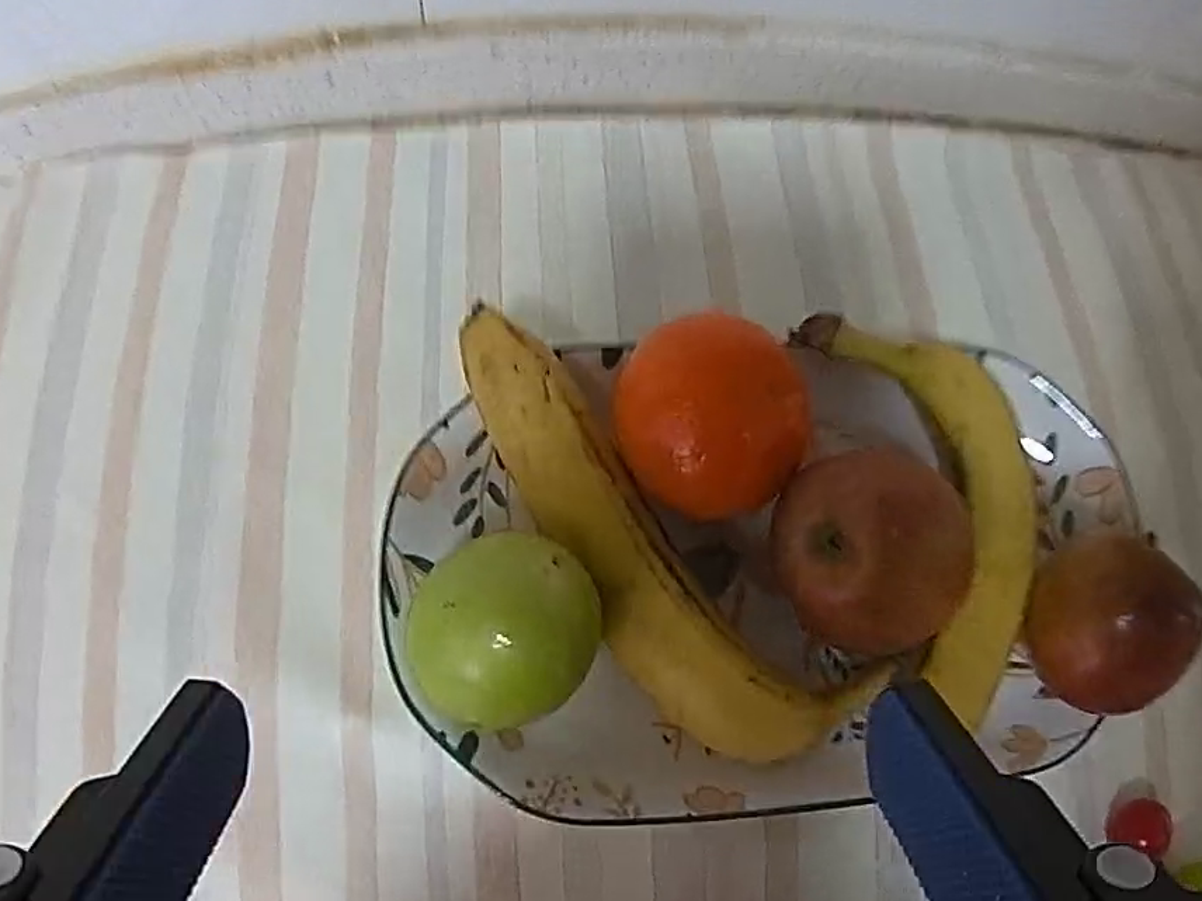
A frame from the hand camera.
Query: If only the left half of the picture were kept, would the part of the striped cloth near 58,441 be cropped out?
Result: No
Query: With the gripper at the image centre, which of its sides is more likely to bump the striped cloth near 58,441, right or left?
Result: Left
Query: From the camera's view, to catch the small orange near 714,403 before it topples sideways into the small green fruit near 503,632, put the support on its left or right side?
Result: Left
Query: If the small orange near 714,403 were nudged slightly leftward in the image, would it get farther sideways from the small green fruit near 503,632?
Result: No
